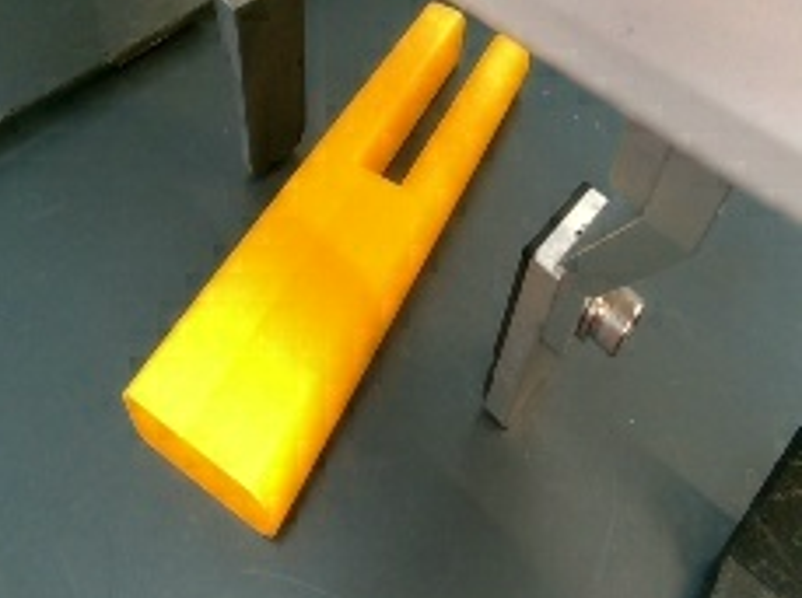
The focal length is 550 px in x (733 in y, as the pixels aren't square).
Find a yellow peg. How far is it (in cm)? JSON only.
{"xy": [246, 393], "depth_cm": 11.4}
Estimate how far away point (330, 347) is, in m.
0.120
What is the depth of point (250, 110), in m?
0.163
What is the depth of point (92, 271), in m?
0.151
